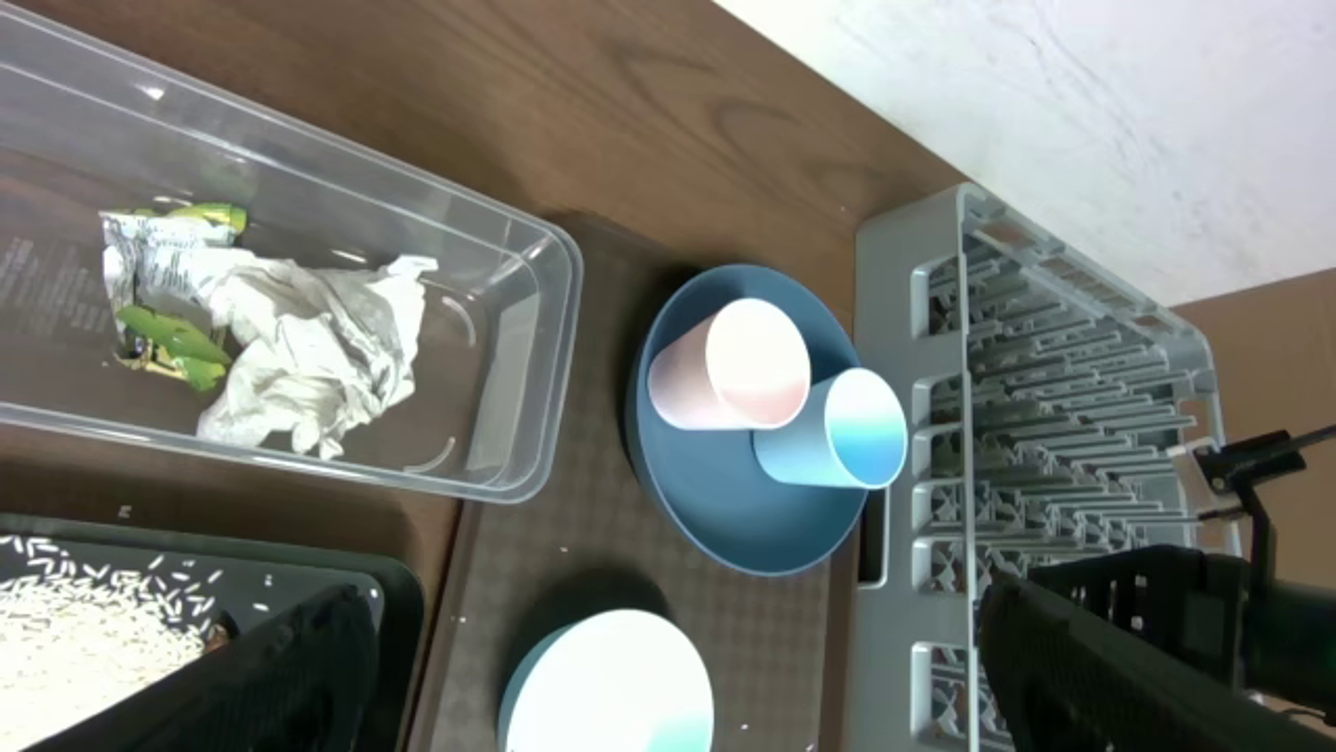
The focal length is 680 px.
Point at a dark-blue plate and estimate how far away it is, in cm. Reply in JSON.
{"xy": [767, 525], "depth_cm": 47.0}
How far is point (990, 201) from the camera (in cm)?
54.9
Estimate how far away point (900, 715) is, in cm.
45.7
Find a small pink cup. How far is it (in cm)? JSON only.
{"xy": [731, 374], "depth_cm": 38.6}
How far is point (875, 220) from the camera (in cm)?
59.9
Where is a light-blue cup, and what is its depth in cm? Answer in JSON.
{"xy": [856, 431], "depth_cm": 46.1}
